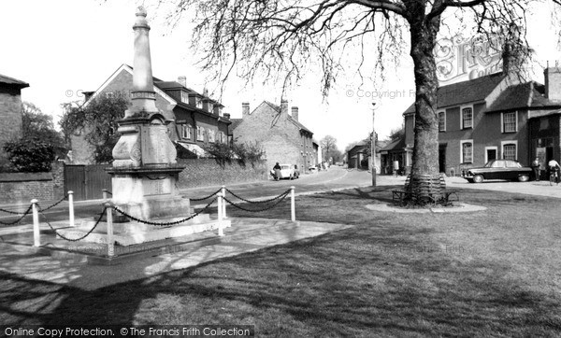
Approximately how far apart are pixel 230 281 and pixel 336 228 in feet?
18.1

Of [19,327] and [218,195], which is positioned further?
[218,195]

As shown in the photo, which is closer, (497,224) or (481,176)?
(497,224)

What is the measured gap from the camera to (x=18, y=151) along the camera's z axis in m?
23.6

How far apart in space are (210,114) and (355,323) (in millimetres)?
45642

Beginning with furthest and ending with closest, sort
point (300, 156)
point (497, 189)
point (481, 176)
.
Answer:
point (300, 156) → point (481, 176) → point (497, 189)

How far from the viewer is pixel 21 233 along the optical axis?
38.4ft

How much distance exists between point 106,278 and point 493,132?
40.2m

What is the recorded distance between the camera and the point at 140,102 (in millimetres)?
10586

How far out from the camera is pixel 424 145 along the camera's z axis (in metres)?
15.1

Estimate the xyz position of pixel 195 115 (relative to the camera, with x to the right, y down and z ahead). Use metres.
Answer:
(-8.87, -5.64, 44.84)

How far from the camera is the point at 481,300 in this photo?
5207 millimetres

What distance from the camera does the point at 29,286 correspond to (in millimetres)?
6363

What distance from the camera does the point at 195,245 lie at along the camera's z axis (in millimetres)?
9078

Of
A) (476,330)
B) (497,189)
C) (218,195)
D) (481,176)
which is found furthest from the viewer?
(481,176)

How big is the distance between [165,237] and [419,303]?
6113 mm

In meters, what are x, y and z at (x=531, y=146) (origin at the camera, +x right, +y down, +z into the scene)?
(21.44, -1.96, 36.53)

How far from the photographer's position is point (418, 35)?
14.9 m

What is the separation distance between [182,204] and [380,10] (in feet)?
38.8

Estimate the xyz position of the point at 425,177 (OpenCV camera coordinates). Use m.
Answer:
(5.10, 0.31, 15.00)

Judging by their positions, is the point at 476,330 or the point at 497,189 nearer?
the point at 476,330

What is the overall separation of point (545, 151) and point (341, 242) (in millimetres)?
32494

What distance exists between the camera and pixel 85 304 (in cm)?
536
